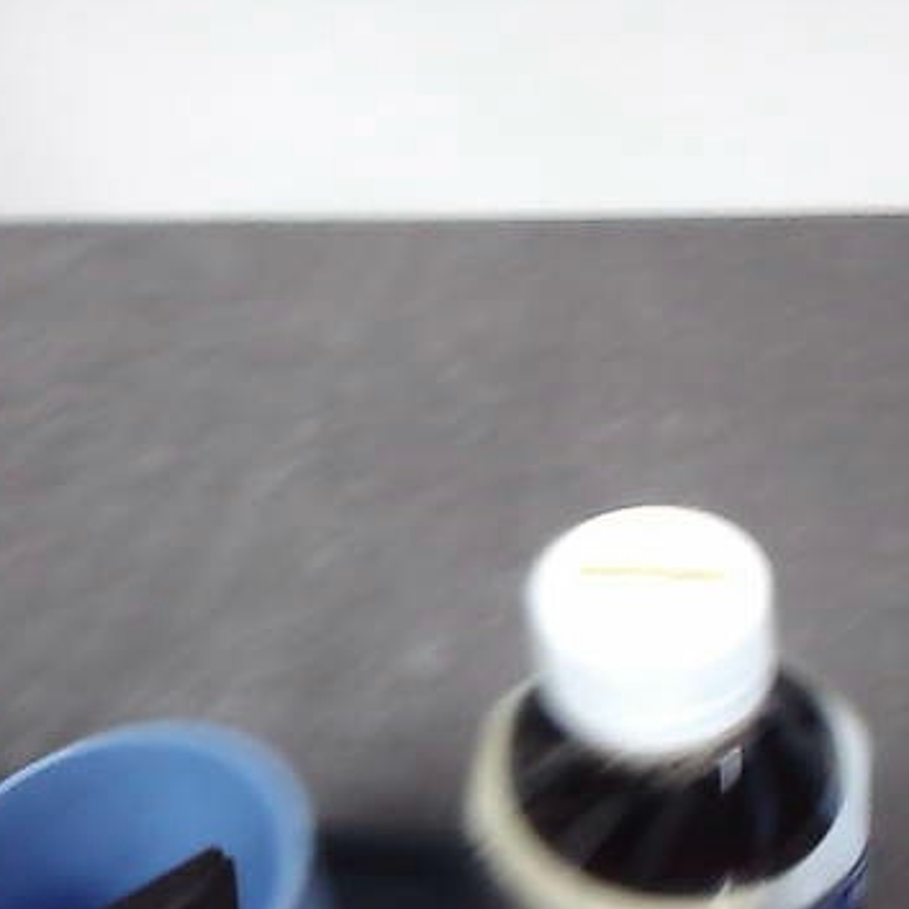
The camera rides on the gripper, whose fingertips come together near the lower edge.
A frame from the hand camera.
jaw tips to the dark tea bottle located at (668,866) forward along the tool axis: 27mm
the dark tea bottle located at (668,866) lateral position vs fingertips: right: 8mm
